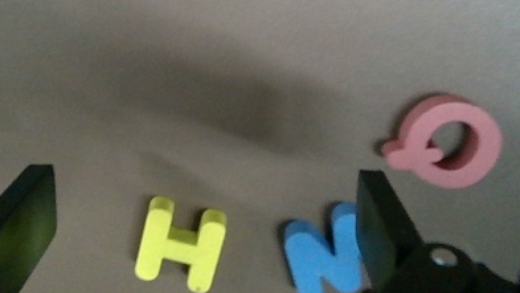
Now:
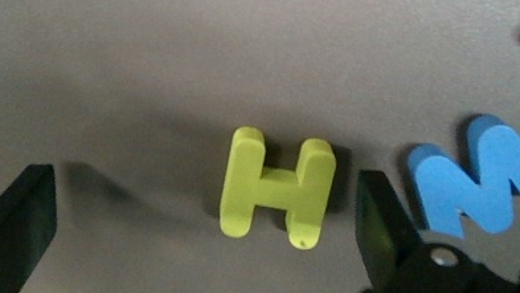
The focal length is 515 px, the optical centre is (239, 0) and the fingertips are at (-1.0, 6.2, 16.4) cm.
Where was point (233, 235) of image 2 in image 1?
[144, 278]
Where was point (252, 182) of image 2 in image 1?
[161, 240]
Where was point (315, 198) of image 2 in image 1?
[207, 257]
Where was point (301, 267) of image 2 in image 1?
out of view
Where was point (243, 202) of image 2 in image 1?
[153, 255]
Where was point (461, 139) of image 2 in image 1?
[326, 219]
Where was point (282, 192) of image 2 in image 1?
[184, 251]
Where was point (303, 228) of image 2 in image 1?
[198, 278]
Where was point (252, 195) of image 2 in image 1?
[160, 250]
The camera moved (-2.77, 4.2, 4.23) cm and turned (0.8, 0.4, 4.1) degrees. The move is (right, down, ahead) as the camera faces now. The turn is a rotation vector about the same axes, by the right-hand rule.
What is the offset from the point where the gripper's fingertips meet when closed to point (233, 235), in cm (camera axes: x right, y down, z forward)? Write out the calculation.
Match in image 1: (144, 278)
Lens distortion: small
With the camera's turn undone = (144, 278) rotated by (-0.8, -0.4, -4.1) degrees = (160, 294)
Disparity in x = 160 − 233 = -73 px
Pixels from centre = 160 − 239 = -79 px
Depth = (focal length × move right − pixels from centre × move ahead) ÷ disparity = (515 × (-2.77) − (-79) × 4.23) ÷ (-73) = (-1426.55 − (-334.17)) ÷ (-73) = -1092.38 ÷ (-73) = 15.0 cm
Right of the camera = (x − centre x) × depth ÷ focal length = (233 − 239) × 15.0 ÷ 515 = -0.2 cm
Down from the camera = (y − centre y) × depth ÷ focal length = (235 − 0) × 15.0 ÷ 515 = 6.8 cm
From the fingertips = (right, down, depth) − fingertips = (-0.2, 6.8, 15.0) − (-1.0, 6.2, 16.4) = (0.8, 0.6, -1.4) cm
Between the fingers? yes
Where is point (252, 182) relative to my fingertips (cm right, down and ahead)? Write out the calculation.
Match in image 1: (161, 240)
Lens distortion: small
With the camera's turn undone = (161, 240) rotated by (-0.8, -0.4, -4.1) degrees = (175, 254)
Disparity in x = 175 − 252 = -77 px
Pixels from centre = 175 − 239 = -64 px
Depth = (focal length × move right − pixels from centre × move ahead) ÷ disparity = (515 × (-2.77) − (-64) × 4.23) ÷ (-77) = (-1426.55 − (-270.72)) ÷ (-77) = -1155.83 ÷ (-77) = 15.0 cm
Right of the camera = (x − centre x) × depth ÷ focal length = (252 − 239) × 15.0 ÷ 515 = 0.4 cm
Down from the camera = (y − centre y) × depth ÷ focal length = (182 − 0) × 15.0 ÷ 515 = 5.3 cm
From the fingertips = (right, down, depth) − fingertips = (0.4, 5.3, 15.0) − (-1.0, 6.2, 16.4) = (1.4, -0.9, -1.4) cm
Between the fingers? yes
